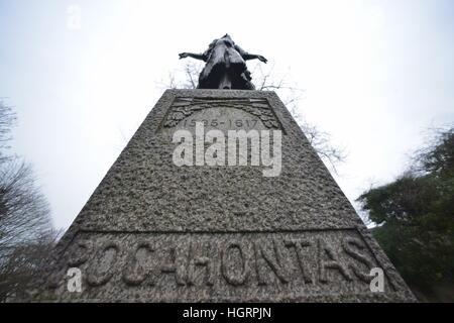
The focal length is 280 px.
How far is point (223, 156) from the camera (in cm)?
215.1
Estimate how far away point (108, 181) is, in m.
1.905
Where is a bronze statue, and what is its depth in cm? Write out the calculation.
Position in the image: (224, 66)
Edges: (180, 56), (265, 62)
Size in the image = √((265 − 180)² + (62 − 56)²) = 85 px
Real size ≈ 110.0 cm
Depth = focal length × real size ÷ size in the image = 280 × 110.0 ÷ 85 = 362.4 cm
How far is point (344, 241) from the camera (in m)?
1.649
